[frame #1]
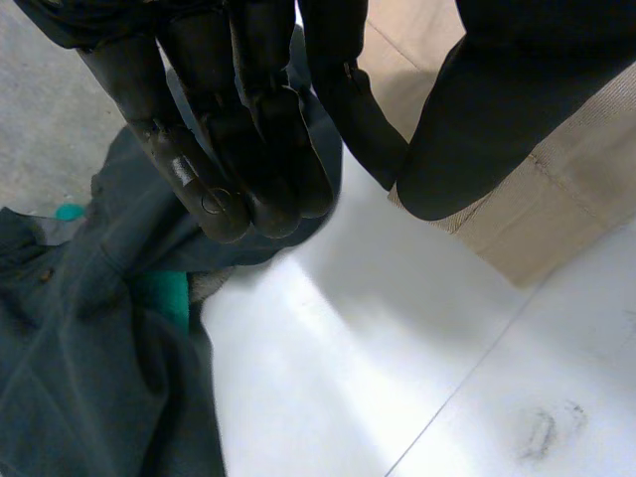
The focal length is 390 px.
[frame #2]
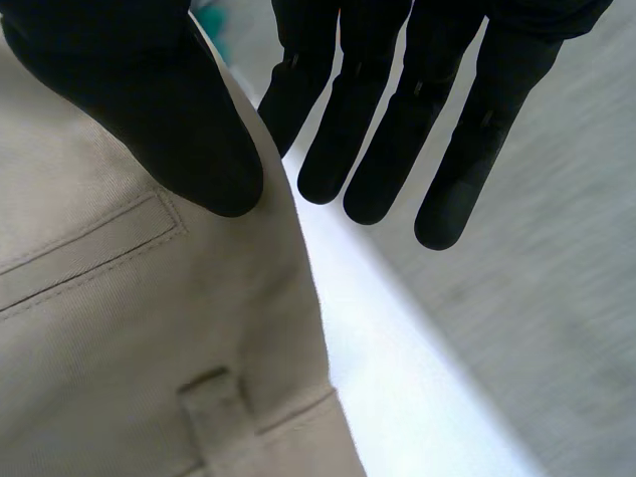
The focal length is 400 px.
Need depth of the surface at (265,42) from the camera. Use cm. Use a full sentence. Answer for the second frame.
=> The estimated depth of the surface at (265,42) from the camera is 77.2 cm.
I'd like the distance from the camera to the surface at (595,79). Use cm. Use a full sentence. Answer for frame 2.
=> The distance from the camera to the surface at (595,79) is 46.6 cm.
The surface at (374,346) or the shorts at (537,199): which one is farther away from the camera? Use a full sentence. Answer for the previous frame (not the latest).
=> Of the surface at (374,346) and the shorts at (537,199), the more remote from the camera is the surface at (374,346).
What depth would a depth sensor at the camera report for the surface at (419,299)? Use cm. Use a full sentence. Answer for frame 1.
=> The surface at (419,299) is at a depth of 17.4 cm.
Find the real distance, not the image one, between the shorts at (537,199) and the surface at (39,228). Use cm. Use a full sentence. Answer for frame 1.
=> The actual distance between the shorts at (537,199) and the surface at (39,228) is close to 53.2 cm.
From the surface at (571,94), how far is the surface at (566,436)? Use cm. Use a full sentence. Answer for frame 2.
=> A straight line from the surface at (571,94) to the surface at (566,436) would be 43.5 cm long.
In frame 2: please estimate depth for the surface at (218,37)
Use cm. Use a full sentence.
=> The camera sees the surface at (218,37) at a depth of 84.8 cm.
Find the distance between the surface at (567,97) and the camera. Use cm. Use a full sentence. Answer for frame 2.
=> Looking through the camera, the surface at (567,97) is about 48.3 cm away.
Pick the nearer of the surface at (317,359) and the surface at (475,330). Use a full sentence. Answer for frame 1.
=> Between the surface at (317,359) and the surface at (475,330), the one that comes first in depth is the surface at (475,330).
